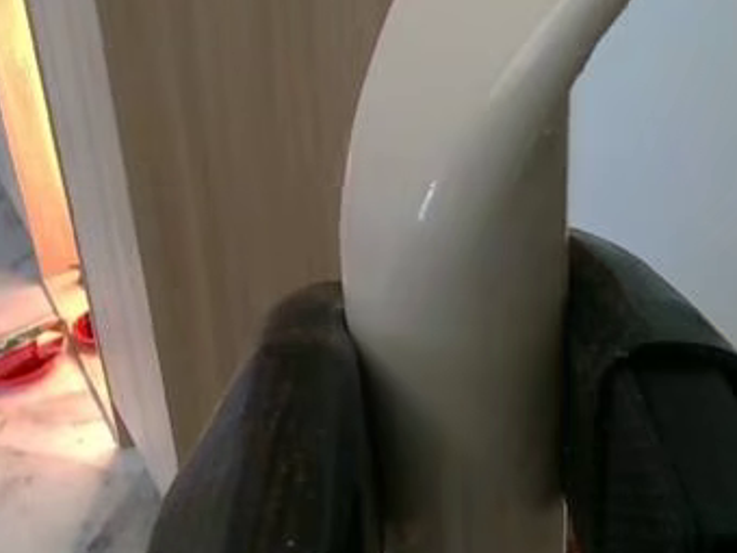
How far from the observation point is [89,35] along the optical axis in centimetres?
74.9

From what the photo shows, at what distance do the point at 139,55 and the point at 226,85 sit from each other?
8.3 centimetres

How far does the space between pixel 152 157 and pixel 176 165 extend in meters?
0.023

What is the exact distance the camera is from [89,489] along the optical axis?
122.3 centimetres

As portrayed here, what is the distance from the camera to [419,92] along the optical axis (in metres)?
0.070

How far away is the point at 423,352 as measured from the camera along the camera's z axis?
0.073m

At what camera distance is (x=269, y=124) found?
81.4 centimetres

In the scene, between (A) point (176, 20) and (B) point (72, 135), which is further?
(B) point (72, 135)

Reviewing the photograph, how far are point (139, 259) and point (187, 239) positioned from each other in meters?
0.048

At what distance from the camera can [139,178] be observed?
0.777 meters

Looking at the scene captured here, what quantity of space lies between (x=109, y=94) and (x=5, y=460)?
76.5cm

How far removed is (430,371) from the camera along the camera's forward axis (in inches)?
2.89

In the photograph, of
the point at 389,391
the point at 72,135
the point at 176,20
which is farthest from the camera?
the point at 72,135

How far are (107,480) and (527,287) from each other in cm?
126.4

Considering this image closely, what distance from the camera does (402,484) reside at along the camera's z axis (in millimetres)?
81

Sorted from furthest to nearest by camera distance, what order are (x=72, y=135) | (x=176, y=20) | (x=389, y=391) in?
(x=72, y=135)
(x=176, y=20)
(x=389, y=391)

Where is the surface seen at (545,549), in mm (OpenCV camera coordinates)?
(18, 28, 91)

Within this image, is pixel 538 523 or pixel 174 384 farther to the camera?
pixel 174 384

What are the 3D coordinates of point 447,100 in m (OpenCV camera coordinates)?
(0.006, -0.013, 0.067)

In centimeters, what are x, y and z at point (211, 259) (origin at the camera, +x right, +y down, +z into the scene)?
(-15.2, -1.7, 83.9)

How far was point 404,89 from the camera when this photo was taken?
0.072 m

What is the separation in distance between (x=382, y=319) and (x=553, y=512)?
0.102 ft
